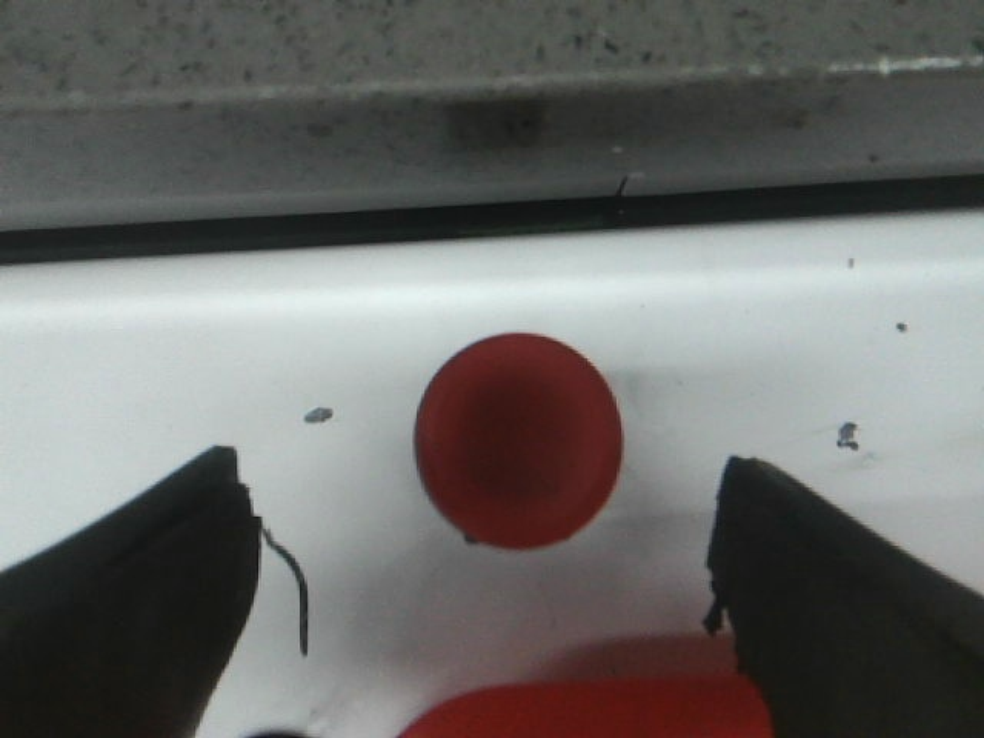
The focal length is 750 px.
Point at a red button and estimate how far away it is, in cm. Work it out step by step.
Position in the image: (517, 438)
Opposite edges: (518, 334), (518, 548)
Apparent size = 548 - 334 = 214 px
Real size ≈ 4.0 cm
Depth = focal length · real size / apparent size = 750 · 4.0 / 214 = 14.0 cm
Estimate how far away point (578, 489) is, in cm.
13.8
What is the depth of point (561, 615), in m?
0.19
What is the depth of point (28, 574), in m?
0.07
